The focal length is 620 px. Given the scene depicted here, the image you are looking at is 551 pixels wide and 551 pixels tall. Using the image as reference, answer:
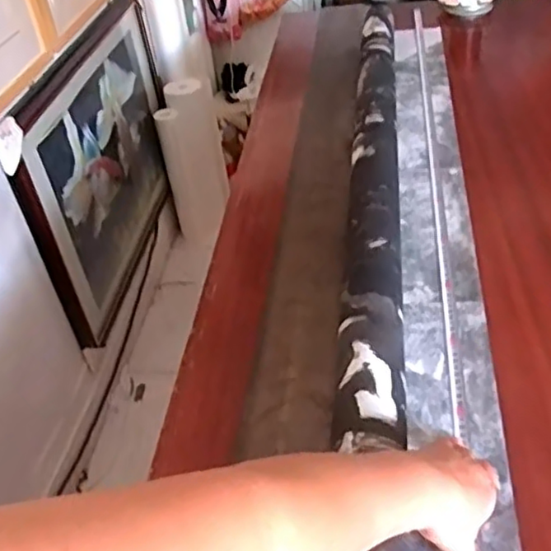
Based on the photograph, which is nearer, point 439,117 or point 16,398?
point 439,117

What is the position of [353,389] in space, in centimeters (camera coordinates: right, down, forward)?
(7.8, 11.3, 62.6)

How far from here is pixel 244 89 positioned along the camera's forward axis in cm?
259.3

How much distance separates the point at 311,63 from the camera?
1504 mm

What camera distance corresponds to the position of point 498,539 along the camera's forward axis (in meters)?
0.561

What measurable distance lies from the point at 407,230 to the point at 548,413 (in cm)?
34.9

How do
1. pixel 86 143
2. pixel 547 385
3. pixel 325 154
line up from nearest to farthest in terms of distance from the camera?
pixel 547 385 < pixel 325 154 < pixel 86 143

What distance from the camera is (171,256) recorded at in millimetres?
2413

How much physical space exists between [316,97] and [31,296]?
79.3 cm

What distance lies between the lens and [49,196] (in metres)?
1.472

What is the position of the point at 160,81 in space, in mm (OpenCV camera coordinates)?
(-410, -688, 2177)

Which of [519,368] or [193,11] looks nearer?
[519,368]

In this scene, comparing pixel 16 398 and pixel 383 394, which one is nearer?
pixel 383 394

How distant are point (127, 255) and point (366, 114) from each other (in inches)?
43.98

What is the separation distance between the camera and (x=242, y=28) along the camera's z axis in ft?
7.884

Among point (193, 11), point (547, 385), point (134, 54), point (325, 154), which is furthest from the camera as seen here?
point (193, 11)

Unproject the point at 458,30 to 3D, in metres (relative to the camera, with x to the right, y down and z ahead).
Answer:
(0.483, -0.647, 1.636)

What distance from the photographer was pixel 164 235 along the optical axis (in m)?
2.354

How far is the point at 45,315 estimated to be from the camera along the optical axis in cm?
148.9

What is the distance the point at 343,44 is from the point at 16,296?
998 millimetres

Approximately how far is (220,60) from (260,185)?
160.7 cm

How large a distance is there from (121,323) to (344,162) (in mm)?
1140

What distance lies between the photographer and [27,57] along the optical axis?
4.330 ft
